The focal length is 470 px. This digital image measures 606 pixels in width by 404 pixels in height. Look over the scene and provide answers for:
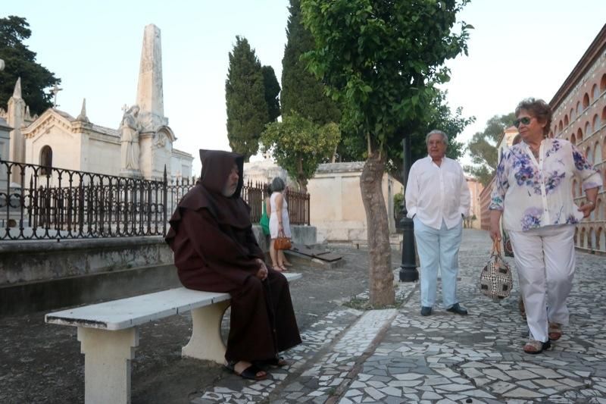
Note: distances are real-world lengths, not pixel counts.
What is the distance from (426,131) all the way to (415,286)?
12841mm

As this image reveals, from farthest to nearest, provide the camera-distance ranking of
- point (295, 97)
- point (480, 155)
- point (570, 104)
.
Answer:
point (480, 155)
point (295, 97)
point (570, 104)

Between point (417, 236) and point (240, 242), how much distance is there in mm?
2458

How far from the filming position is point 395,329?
4734mm

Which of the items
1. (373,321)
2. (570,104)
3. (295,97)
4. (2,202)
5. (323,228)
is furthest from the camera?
(295,97)

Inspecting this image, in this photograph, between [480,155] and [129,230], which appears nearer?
[129,230]

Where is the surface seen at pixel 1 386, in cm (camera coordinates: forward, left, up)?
(329, 212, -130)

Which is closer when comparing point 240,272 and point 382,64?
point 240,272

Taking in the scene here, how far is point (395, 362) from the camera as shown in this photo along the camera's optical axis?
3.60 m

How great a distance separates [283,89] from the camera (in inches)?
1406

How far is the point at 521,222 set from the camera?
153 inches

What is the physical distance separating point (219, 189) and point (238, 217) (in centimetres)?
31

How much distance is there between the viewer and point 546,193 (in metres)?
3.82

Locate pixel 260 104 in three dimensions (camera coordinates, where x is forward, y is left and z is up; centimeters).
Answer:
(3744, 337, 778)

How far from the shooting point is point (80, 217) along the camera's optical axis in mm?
6676

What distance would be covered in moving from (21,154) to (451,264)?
35581mm

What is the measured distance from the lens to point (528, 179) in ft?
12.8

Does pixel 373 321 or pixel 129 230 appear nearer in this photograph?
pixel 373 321

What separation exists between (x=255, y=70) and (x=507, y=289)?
121 ft

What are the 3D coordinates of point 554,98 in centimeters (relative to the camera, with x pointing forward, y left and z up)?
(2639, -1424, 583)

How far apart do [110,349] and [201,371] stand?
0.99 meters

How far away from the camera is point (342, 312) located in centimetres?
602

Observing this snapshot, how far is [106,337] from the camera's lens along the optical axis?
2871 millimetres
